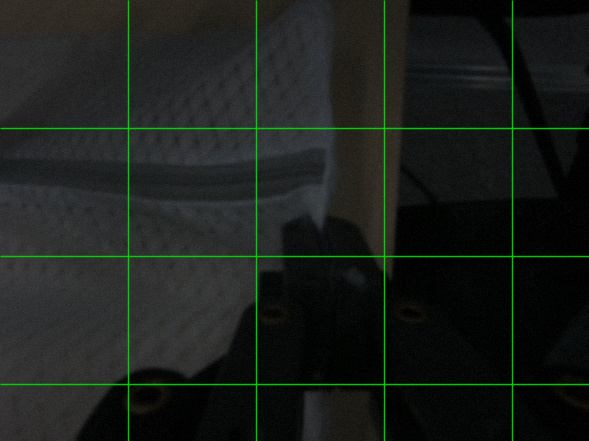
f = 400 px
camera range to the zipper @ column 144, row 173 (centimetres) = 14.1
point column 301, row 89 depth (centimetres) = 14.6
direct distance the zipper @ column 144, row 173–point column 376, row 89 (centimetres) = 10.1
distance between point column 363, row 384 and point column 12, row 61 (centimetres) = 23.1
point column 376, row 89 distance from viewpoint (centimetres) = 17.1
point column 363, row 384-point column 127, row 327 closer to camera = point column 363, row 384
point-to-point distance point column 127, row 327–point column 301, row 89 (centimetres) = 10.0
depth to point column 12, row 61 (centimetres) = 20.1
